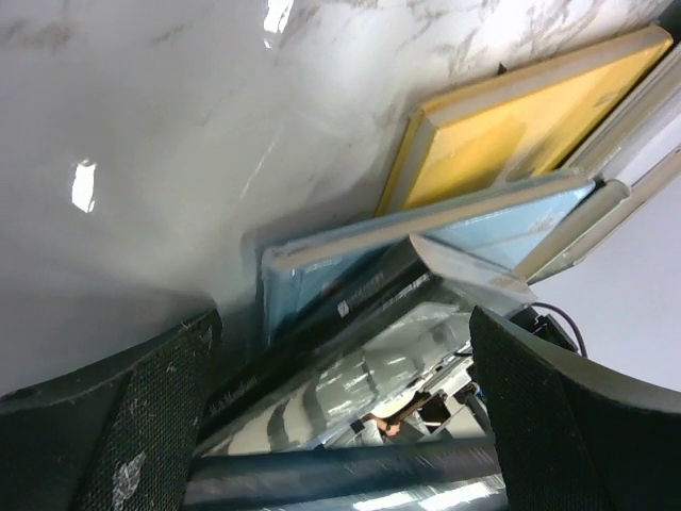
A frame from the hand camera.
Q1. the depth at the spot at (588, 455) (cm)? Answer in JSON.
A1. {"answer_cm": 7.2}

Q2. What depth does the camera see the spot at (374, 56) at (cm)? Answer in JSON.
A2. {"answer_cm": 10.2}

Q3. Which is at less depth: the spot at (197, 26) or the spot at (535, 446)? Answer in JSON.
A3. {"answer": "spot at (197, 26)"}

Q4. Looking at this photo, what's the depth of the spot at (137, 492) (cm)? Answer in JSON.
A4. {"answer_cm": 8.9}

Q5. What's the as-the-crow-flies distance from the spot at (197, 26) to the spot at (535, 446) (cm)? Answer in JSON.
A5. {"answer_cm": 10.9}

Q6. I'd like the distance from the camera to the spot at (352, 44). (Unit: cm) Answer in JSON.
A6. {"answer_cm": 9.5}

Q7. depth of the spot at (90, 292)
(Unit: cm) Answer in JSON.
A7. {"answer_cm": 10.6}

